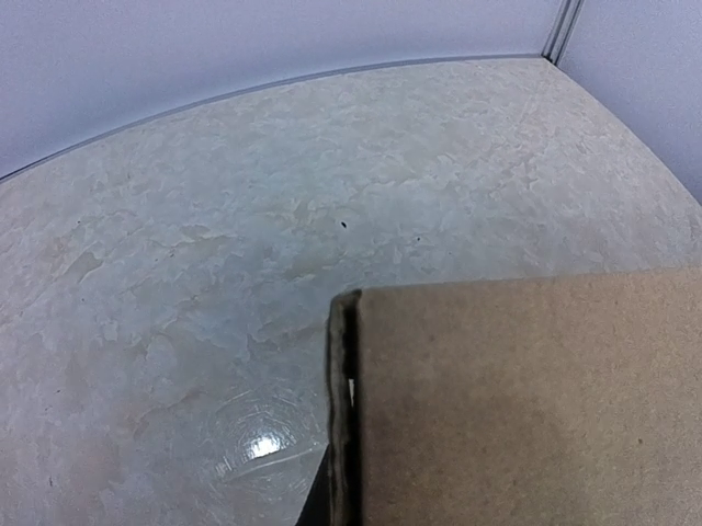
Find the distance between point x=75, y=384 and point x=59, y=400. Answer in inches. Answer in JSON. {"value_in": 0.8}
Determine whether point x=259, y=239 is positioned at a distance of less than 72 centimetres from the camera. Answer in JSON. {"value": true}
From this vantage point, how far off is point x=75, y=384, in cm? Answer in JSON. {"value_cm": 23.7}
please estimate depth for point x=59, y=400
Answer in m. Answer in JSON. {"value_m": 0.227}
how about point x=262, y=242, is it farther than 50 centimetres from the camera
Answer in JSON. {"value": false}
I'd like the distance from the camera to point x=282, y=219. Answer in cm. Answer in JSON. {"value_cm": 33.7}
